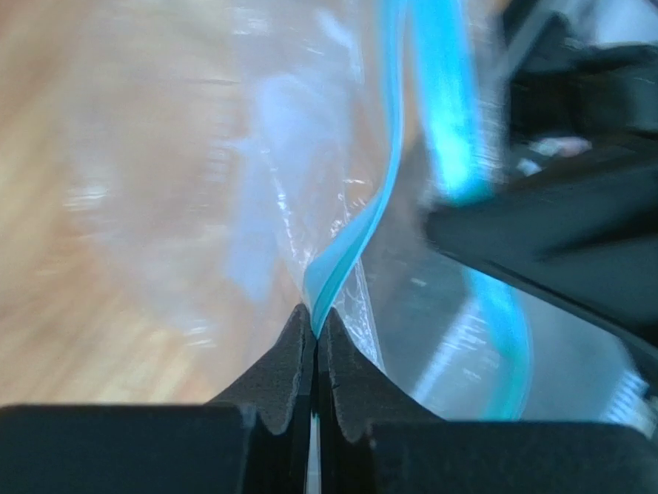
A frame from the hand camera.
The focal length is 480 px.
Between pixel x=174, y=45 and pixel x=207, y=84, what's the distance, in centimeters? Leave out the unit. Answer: 3.1
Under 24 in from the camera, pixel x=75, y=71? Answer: yes
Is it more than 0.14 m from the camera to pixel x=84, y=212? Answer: yes
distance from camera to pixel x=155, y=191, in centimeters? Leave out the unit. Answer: 31.7
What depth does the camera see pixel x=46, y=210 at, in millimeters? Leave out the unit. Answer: 284
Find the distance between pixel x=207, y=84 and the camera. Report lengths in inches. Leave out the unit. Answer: 12.8
